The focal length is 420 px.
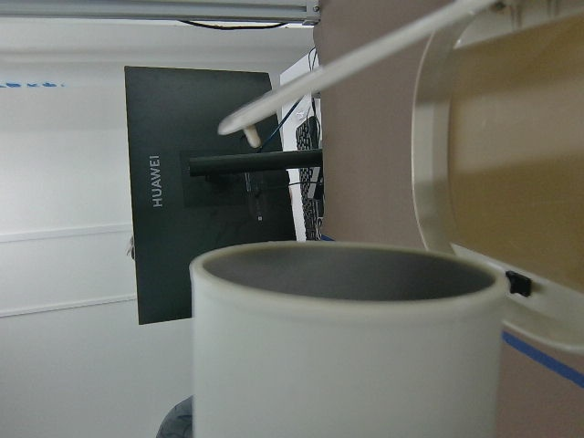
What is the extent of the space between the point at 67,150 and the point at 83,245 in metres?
0.55

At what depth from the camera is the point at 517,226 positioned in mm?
202

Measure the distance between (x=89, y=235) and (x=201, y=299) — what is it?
8.568ft

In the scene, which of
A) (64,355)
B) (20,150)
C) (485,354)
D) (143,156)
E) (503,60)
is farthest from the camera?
(64,355)

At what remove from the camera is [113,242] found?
2494 mm

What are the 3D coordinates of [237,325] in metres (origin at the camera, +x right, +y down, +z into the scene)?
(-0.014, 0.027, 0.104)

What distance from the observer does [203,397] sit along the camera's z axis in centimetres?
11.4

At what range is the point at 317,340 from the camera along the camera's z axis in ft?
0.32

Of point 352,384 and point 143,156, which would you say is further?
point 143,156

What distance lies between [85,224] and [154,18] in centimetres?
208.2

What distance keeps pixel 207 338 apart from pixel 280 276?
61 mm

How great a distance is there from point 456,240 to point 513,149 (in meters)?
0.05

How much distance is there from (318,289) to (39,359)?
9.227 ft

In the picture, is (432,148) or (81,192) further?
(81,192)

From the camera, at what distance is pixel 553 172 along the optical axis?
20.0 centimetres

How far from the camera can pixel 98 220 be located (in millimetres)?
2461

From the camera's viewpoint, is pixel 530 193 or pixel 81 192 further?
pixel 81 192

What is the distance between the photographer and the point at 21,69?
1.97 m

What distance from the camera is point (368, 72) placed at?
0.55 metres

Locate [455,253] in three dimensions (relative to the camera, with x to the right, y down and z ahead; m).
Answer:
(0.079, 0.017, 0.204)

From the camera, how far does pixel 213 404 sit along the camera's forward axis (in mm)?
110

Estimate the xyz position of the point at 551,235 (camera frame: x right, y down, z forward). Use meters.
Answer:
(0.121, 0.009, 0.197)

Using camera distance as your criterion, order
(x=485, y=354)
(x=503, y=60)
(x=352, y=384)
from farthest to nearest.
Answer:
(x=503, y=60), (x=485, y=354), (x=352, y=384)
